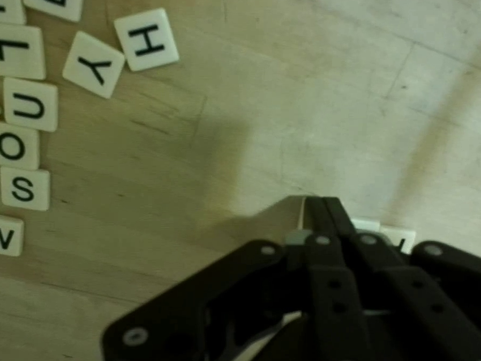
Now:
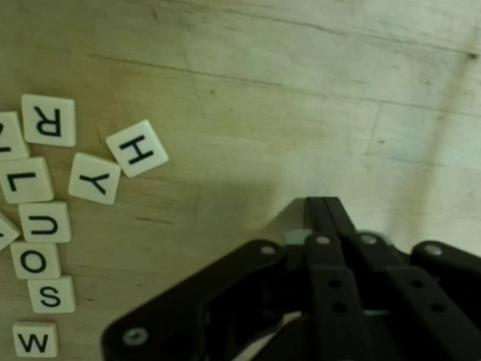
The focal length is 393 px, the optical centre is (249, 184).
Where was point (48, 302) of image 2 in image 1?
[20, 195]
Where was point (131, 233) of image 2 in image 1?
[123, 136]
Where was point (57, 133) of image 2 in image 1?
[61, 1]
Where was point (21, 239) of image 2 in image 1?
[1, 118]
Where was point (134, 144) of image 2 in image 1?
[145, 32]
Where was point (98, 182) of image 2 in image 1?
[98, 69]
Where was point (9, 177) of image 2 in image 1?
out of view
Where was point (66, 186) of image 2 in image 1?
[60, 68]
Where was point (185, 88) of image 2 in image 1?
out of view
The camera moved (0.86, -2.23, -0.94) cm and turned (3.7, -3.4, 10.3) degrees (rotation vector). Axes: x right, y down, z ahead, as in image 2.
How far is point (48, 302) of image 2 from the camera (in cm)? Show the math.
Same point in image 1: (20, 195)
Lens distortion: small
Corrected for the turn = (20, 195) rotated by (-3.7, 3.4, -10.3) degrees = (56, 257)
Parallax in y = 257 - 302 = -45 px
Pixels from centre = 257 - 184 = 73 px
Depth = (focal length · move down - pixels from centre · move ahead) / parallax = (393 · (-2.23) - 73 · (-0.94)) / (-45) = (-876.39 - (-68.62)) / (-45) = -807.77 / (-45) = 18.0 cm
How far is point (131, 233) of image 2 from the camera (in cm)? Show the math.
Same point in image 1: (123, 136)
Lens distortion: small
Corrected for the turn = (123, 136) rotated by (-3.7, 3.4, -10.3) degrees = (144, 183)
Parallax in y = 183 - 233 = -50 px
Pixels from centre = 183 - 184 = -1 px
Depth = (focal length · move down - pixels from centre · move ahead) / parallax = (393 · (-2.23) - (-1) · (-0.94)) / (-50) = (-876.39 - 0.94) / (-50) = -877.33 / (-50) = 17.5 cm
